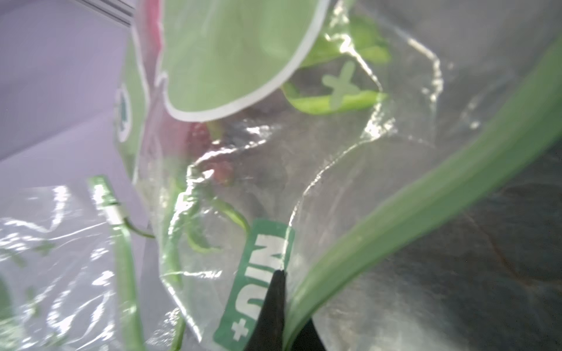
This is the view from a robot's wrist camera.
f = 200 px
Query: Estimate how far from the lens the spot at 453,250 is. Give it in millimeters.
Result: 88 millimeters
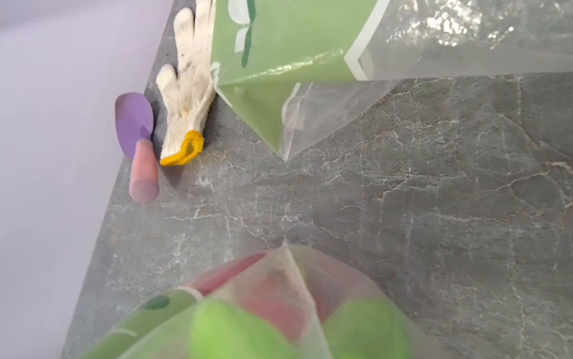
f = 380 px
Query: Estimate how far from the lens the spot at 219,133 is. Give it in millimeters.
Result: 387 millimeters
